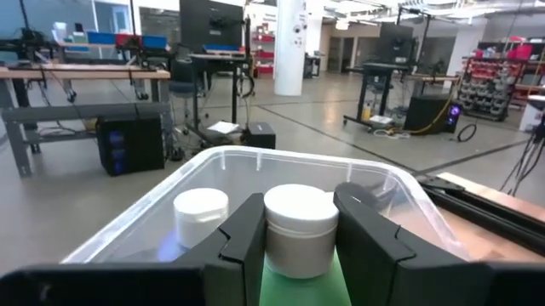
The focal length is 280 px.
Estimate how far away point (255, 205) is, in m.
0.09
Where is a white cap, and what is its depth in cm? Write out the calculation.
Position in the image: (301, 211)
Edges: (266, 209), (337, 209)
Apparent size = 337 - 266 = 71 px
True size ≈ 2.4 cm
Depth = focal length · true size / apparent size = 280 · 2.4 / 71 = 9.5 cm
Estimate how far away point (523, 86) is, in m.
5.02
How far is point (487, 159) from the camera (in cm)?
327.3
